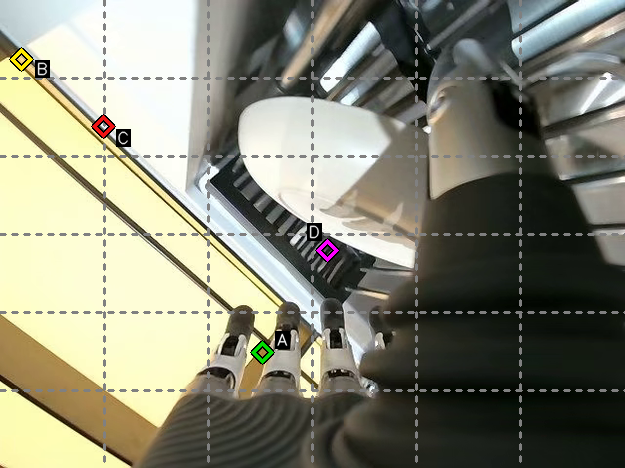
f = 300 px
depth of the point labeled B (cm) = 34.8
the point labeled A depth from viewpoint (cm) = 47.0
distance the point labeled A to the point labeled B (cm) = 48.7
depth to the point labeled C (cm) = 37.2
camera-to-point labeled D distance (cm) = 36.3
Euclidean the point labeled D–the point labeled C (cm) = 31.7
